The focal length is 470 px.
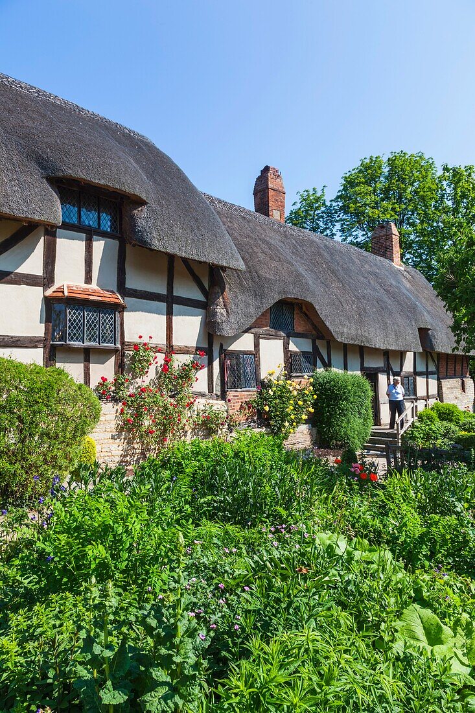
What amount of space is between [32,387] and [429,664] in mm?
5071

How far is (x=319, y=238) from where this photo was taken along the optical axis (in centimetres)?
1588

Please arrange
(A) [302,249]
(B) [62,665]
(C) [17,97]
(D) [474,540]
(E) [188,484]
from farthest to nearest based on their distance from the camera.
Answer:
(A) [302,249]
(C) [17,97]
(E) [188,484]
(D) [474,540]
(B) [62,665]

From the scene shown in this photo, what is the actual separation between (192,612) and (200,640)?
41 cm

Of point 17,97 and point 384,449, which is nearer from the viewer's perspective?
point 17,97

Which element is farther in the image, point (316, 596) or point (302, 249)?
point (302, 249)

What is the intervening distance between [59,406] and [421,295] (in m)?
15.8

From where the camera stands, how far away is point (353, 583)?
2.91 metres

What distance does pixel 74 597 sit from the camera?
9.59 ft

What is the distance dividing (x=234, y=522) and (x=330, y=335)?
28.8 ft

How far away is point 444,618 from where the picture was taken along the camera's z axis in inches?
115

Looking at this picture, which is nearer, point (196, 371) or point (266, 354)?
point (196, 371)

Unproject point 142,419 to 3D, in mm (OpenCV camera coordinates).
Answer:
(-1629, 1081, 8094)

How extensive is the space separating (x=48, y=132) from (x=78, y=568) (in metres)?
6.88

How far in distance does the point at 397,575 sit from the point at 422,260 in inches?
925

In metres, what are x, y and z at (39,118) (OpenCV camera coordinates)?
(-3.24, -3.88, 7.74)

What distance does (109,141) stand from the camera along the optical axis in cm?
867

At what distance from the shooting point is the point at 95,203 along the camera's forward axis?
8188 millimetres

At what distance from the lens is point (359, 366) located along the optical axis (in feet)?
47.3

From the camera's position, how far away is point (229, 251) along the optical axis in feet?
31.2

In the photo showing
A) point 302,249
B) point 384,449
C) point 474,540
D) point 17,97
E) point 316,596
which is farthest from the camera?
point 302,249

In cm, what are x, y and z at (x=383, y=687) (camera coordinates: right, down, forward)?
(63, 141, 202)

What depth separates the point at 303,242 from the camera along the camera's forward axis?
14391mm
